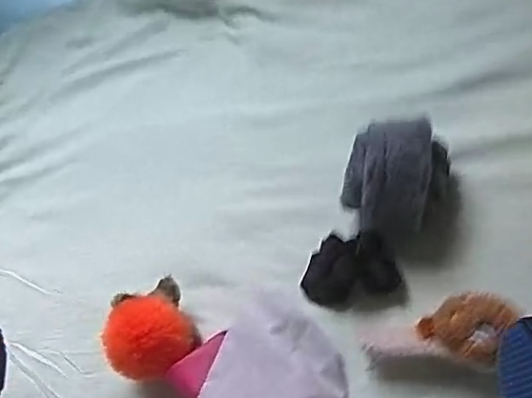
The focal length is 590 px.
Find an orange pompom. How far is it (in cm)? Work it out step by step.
Pixel: (149, 340)
Edge pixels: (128, 292), (167, 377)
Apparent size = sqrt((167 - 128)^2 + (377 - 292)^2) = 94 px
Actual size ≈ 7.8 cm
Distance from the camera = focal length * actual size / apparent size = 590 * 7.8 / 94 = 49.0 cm
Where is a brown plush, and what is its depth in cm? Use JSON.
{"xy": [466, 321], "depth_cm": 37.4}
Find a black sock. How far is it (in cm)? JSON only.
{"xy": [349, 268], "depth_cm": 45.1}
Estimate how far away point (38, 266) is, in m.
0.627
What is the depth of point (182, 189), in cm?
60.1
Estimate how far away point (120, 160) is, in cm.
66.1
